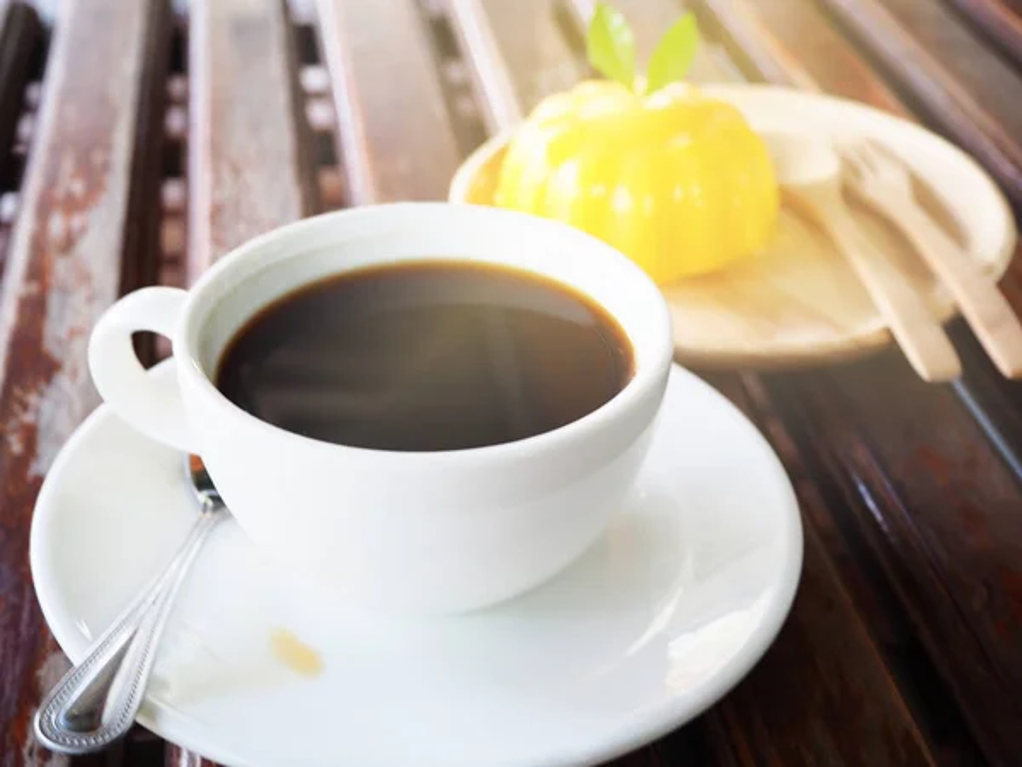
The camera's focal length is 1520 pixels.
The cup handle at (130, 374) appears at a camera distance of thirty-one centimetres.
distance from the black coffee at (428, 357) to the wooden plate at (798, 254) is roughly fourteen centimetres
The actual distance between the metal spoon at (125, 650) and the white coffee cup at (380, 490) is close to six centimetres.
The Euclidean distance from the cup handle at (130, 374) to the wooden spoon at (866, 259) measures nineteen centimetres.
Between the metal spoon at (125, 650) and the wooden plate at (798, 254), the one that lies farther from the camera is the wooden plate.
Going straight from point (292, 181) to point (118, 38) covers fourteen centimetres.
